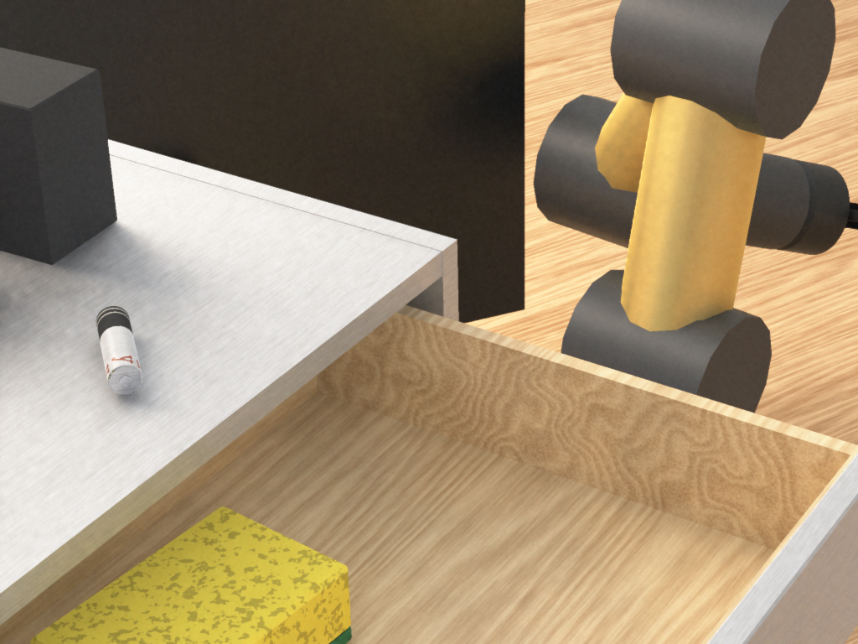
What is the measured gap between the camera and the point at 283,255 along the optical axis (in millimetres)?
908

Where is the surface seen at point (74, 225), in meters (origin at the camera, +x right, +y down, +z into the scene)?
(-0.165, -0.045, 0.912)

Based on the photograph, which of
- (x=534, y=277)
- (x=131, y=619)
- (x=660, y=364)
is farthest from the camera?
(x=534, y=277)

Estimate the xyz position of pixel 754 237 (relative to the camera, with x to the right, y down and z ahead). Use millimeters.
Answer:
(248, -64, 1495)

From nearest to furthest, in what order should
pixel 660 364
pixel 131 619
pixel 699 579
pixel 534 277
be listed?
pixel 131 619 → pixel 699 579 → pixel 660 364 → pixel 534 277

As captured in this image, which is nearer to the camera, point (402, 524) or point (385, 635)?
point (385, 635)

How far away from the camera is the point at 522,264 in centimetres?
159.3

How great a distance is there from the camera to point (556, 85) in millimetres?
2222

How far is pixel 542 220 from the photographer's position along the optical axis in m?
1.943

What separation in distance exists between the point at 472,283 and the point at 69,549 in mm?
880

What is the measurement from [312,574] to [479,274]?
2.663 feet

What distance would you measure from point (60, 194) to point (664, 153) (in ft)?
1.647

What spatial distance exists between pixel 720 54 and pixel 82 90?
0.479 metres

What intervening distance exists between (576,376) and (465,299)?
717 mm

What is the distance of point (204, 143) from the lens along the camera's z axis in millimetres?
1433

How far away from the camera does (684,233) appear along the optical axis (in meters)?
1.285

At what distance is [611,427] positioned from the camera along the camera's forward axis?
0.876m

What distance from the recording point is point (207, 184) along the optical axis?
0.972 meters

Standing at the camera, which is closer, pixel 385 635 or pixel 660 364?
pixel 385 635

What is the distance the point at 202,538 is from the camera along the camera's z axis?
2.654 feet

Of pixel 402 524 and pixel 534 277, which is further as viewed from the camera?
pixel 534 277

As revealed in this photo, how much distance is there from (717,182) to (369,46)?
0.310m

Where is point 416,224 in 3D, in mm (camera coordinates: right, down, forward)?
(-10, -76, 1535)
